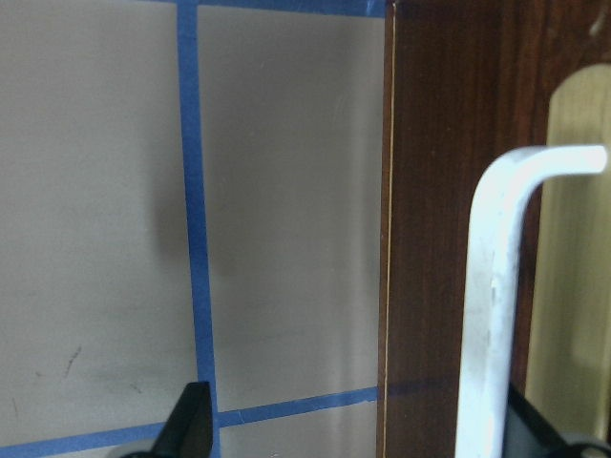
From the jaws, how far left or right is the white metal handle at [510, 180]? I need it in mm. 42 millimetres to the right
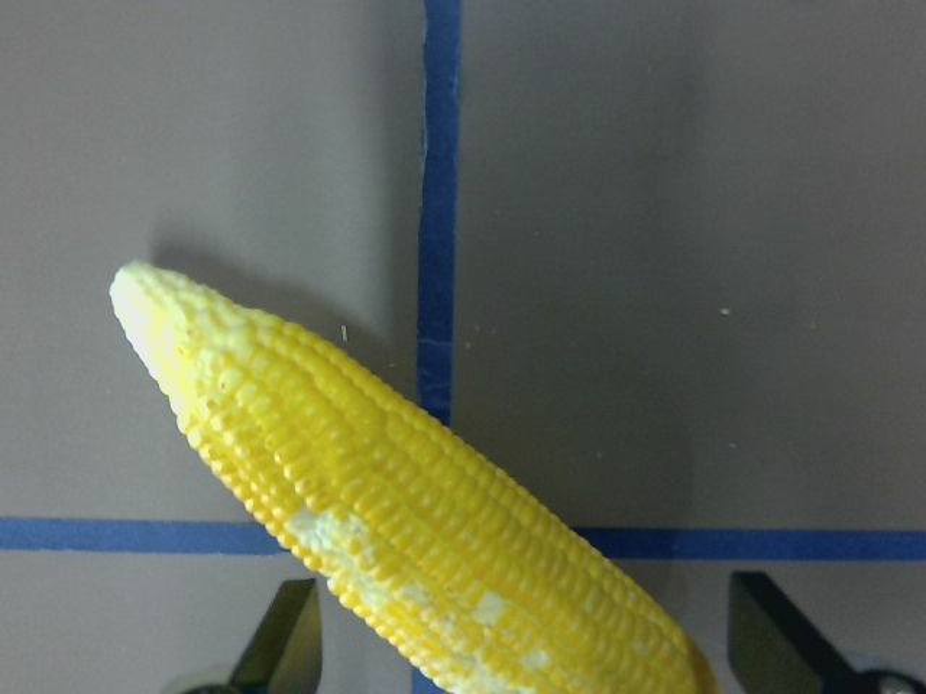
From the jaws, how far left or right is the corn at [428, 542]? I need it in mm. 21 millimetres to the left
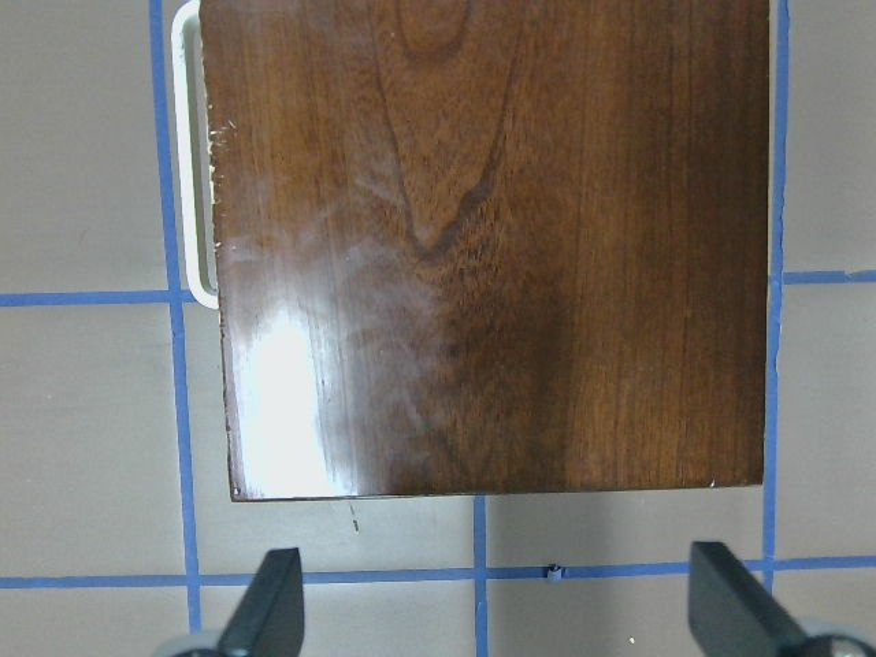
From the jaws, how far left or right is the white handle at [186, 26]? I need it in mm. 166 millimetres to the left
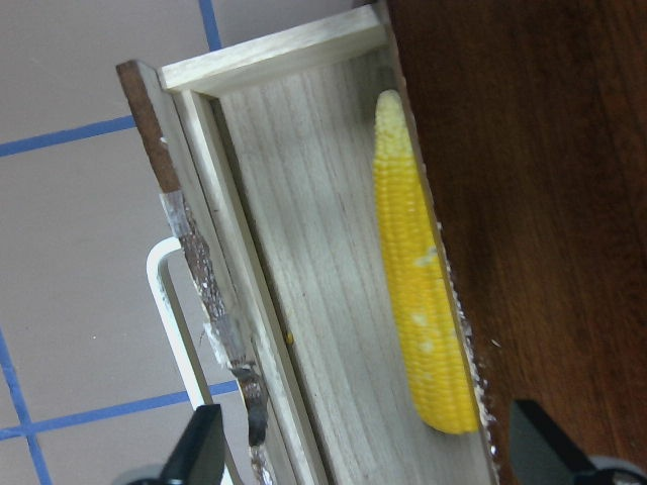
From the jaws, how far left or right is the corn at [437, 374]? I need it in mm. 44 millimetres to the right
